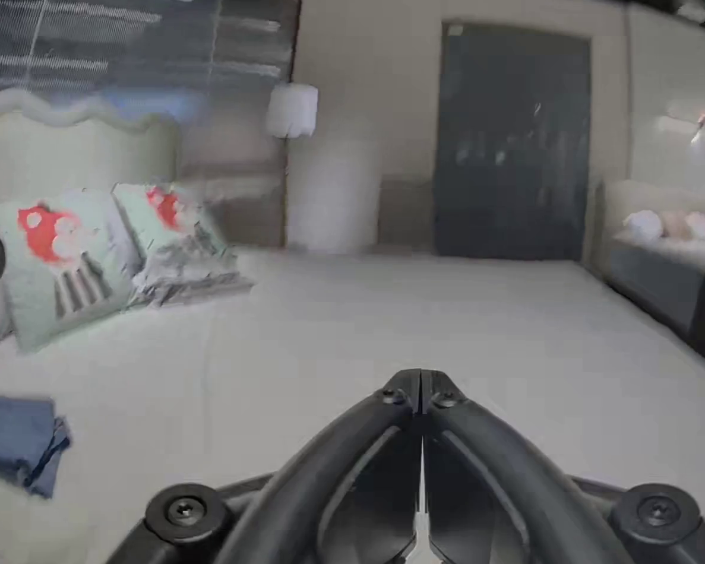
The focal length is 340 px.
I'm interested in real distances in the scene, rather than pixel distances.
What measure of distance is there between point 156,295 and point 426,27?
2.931m

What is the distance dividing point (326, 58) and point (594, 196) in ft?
9.208

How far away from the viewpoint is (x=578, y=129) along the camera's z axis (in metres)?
2.272

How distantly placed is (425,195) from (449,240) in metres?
0.884

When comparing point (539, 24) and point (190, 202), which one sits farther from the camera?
point (539, 24)

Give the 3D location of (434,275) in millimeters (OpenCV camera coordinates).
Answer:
(293, -22, 1194)

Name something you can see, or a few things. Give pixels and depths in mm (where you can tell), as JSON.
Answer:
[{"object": "cream-sheeted bed", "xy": [417, 326], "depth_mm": 789}, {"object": "folded blue cotton T-shirt", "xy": [10, 440]}]

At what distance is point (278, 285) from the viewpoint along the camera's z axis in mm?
1089

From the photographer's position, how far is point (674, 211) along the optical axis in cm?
195.7

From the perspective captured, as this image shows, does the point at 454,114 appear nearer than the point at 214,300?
No

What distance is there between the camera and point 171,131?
4.982 ft

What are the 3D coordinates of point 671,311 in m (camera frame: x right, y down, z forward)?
(1.835, 0.269, 1.376)

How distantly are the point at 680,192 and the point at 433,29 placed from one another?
9.217 feet

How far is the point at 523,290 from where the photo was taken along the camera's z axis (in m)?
0.996

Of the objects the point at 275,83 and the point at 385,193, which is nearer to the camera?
the point at 385,193

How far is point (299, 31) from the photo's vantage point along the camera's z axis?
263.7cm

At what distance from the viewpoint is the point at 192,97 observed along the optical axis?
1.670m

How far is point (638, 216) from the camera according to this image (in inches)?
79.45
